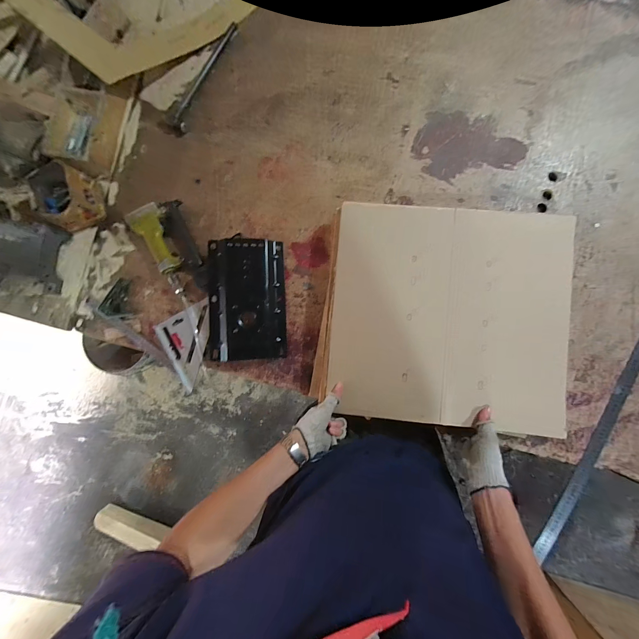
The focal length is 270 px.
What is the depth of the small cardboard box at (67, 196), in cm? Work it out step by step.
Opposite edges: (33, 196), (104, 196)
True span ≈ 17.1 cm
Span in pixels = 104 - 33 = 71 px
Depth = focal length × true span / span in pixels = 270 × 17.1 / 71 = 65.0 cm
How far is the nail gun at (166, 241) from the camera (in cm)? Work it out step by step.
Opposite edges: (167, 202), (203, 292)
True span ≈ 22.9 cm
Span in pixels = √((203 - 167)² + (292 - 202)²) = 97 px
Depth = focal length × true span / span in pixels = 270 × 22.9 / 97 = 63.7 cm
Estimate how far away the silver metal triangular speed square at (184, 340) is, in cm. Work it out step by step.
Opposite edges: (188, 307), (188, 393)
True span ≈ 20.3 cm
Span in pixels = 393 - 307 = 86 px
Depth = focal length × true span / span in pixels = 270 × 20.3 / 86 = 63.7 cm
